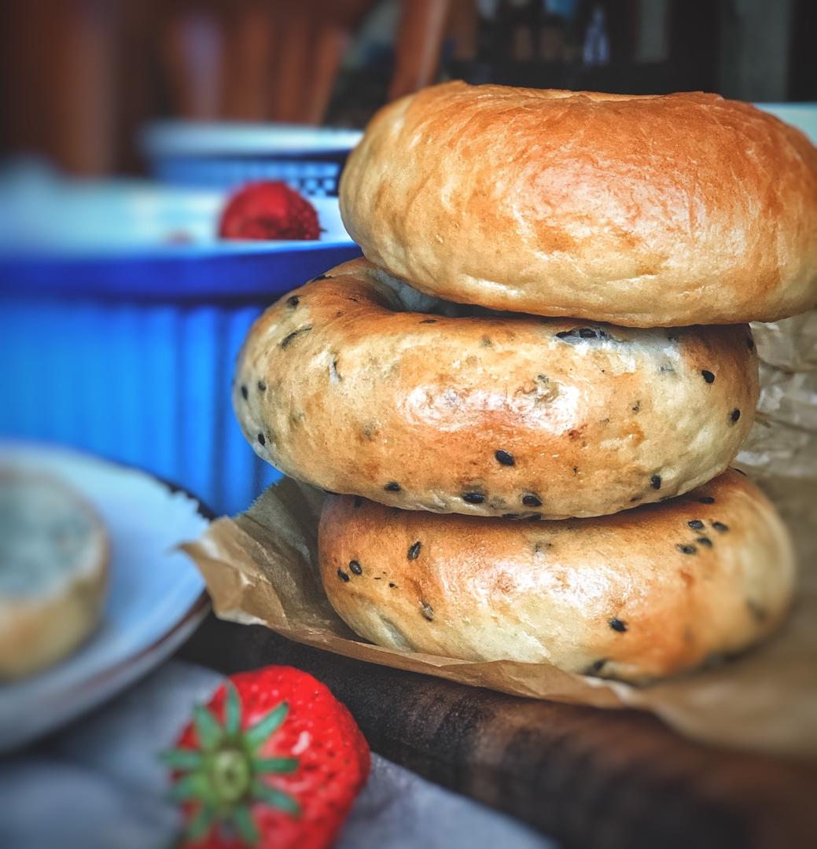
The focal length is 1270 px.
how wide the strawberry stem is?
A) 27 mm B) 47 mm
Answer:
A
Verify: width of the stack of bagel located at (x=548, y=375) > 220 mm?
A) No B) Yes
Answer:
A
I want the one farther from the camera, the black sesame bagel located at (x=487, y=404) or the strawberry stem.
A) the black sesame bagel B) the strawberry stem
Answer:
A
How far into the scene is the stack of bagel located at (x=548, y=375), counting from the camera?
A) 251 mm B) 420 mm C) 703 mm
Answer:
A
